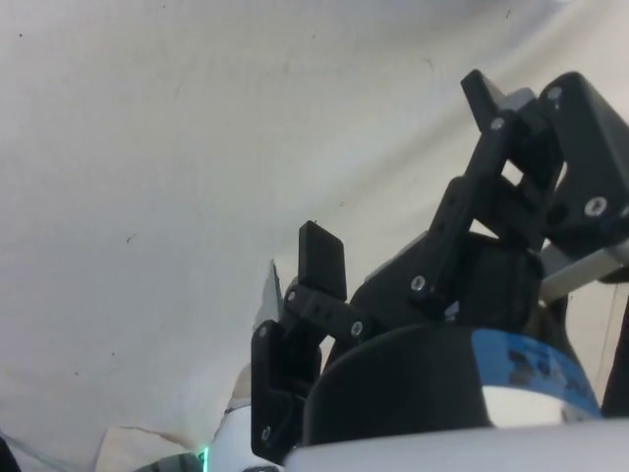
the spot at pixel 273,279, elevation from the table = 0.0 cm.
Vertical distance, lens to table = 54.1 cm.
